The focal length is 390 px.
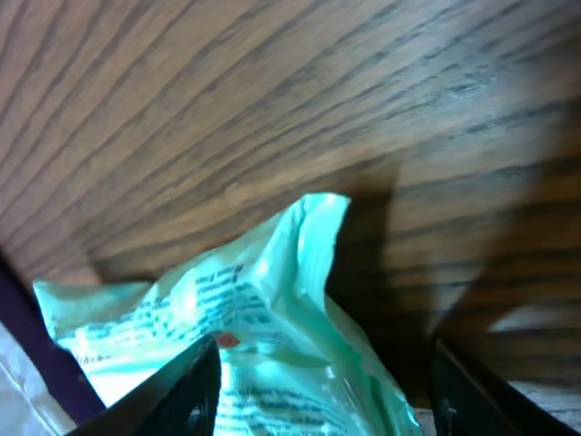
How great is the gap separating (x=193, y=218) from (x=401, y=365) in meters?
0.07

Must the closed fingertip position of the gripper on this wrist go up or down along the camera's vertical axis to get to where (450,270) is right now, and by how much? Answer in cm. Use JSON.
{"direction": "up", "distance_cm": 2.2}

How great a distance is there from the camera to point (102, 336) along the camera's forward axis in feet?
0.41

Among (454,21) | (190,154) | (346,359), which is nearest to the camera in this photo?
(454,21)

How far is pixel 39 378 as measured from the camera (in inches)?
7.11

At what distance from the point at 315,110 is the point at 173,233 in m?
0.07

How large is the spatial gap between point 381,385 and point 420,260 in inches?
1.23

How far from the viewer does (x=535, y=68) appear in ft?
0.21

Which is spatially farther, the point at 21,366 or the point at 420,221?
the point at 21,366

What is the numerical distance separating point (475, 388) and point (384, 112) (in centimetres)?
5.6

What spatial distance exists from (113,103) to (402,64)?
3.39 inches

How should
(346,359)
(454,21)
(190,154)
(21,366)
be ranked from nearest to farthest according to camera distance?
(454,21)
(346,359)
(190,154)
(21,366)

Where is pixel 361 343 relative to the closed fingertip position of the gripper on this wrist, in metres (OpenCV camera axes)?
(0.009, -0.004, -0.001)

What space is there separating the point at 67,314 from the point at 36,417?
2.61 inches

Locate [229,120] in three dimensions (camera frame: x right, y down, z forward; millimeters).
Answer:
(-15, -25, 101)

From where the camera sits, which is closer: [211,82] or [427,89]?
[427,89]

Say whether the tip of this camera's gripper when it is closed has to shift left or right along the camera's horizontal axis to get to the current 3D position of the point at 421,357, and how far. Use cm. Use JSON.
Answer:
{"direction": "right", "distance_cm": 2.6}

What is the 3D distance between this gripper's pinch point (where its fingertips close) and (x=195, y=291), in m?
0.04

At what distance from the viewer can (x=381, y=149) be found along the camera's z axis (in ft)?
0.28

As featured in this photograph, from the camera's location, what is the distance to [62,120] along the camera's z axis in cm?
13.4

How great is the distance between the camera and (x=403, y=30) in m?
0.07

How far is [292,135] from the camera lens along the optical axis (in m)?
0.09

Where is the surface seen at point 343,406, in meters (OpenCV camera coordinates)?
(0.012, 0.043, 0.088)

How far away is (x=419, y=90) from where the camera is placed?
0.08m

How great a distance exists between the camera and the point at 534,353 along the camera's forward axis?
0.275ft

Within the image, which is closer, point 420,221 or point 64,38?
point 420,221

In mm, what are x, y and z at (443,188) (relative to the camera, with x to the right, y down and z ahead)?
(33, -6, 81)
